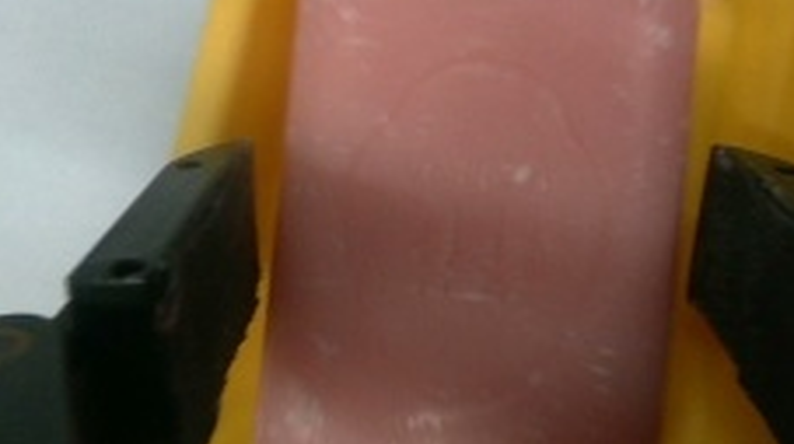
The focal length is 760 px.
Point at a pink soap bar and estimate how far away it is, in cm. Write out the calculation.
Location: (498, 50)
Edges: (280, 214), (674, 253)
Size in the image = √((674 − 280)² + (253 − 214)²) = 396 px
Real size ≈ 5.0 cm
Distance = focal length × real size ÷ size in the image = 760 × 5.0 ÷ 396 = 9.6 cm
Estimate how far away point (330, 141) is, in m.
0.099
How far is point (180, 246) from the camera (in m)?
0.070
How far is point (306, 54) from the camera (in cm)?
10.1
